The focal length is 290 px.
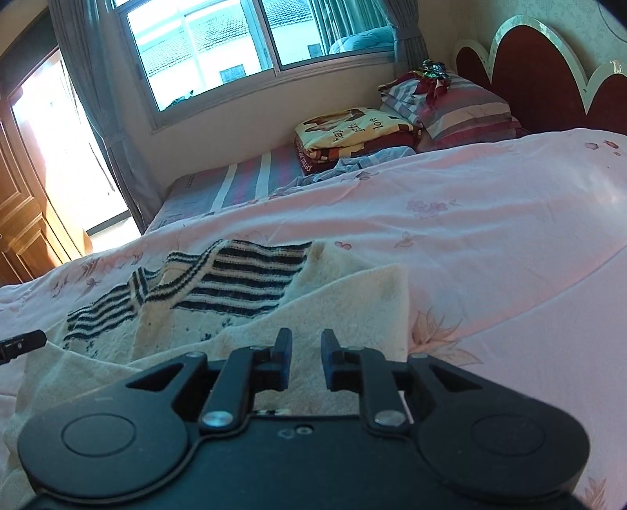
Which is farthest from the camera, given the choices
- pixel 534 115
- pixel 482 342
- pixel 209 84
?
pixel 209 84

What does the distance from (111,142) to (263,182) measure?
1.13 meters

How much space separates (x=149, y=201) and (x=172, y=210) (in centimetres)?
50.7

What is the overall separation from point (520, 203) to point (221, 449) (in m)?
0.35

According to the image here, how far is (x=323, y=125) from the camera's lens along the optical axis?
1420mm

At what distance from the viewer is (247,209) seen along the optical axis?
0.38 m

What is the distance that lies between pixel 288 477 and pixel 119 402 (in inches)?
1.79

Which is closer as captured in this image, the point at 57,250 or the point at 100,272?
the point at 100,272

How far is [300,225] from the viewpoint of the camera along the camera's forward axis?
0.32 m

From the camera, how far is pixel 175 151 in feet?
5.53

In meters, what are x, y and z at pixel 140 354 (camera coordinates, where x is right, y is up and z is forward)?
(-0.152, -0.079, 0.227)

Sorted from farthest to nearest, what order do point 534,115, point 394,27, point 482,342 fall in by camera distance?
1. point 394,27
2. point 534,115
3. point 482,342

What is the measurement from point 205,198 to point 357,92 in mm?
1143

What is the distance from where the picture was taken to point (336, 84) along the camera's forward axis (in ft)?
5.12

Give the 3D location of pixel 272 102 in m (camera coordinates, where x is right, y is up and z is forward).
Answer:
(-0.217, 1.018, 1.591)

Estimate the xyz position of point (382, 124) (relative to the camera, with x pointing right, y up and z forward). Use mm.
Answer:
(330, 626, 1146)

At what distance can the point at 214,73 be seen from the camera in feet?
5.23

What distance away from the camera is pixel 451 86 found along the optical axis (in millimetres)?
1010

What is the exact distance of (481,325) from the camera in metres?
0.17

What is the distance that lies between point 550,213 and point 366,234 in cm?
21.6

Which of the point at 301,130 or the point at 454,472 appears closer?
the point at 454,472

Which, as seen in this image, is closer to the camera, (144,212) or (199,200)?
(199,200)

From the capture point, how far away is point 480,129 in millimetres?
982
